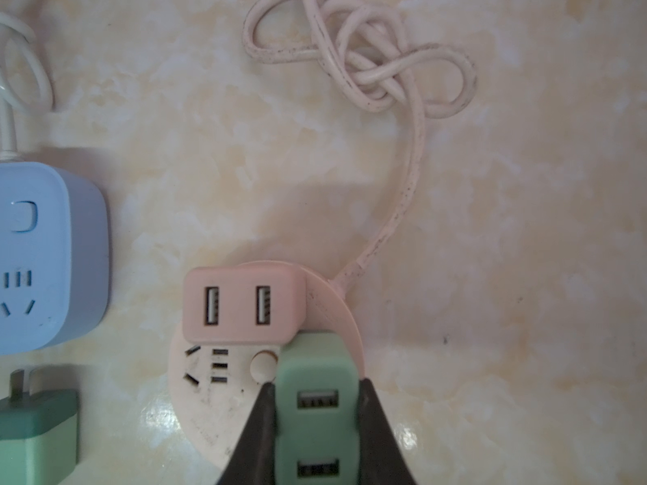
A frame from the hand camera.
Of the two, point (0,276) and the green plug at (317,420), which one is farther back?
=> Point (0,276).
Which is closer to where the photo was taken from, point (131,343) or the pink charger at (242,308)?
=> The pink charger at (242,308).
Camera-to-point (157,168) range?
=> 173 mm.
Depth of point (576,255) from the viewer?
=> 167 mm.
What distance separates point (585,76) from the camera?
=> 176 mm.
Depth of the round pink socket at (197,403) from the viewer?
=> 130 mm.
I need the actual distance from the round pink socket at (197,403) to the pink charger at (242,308), not the on-screen one.
=> 76 mm.
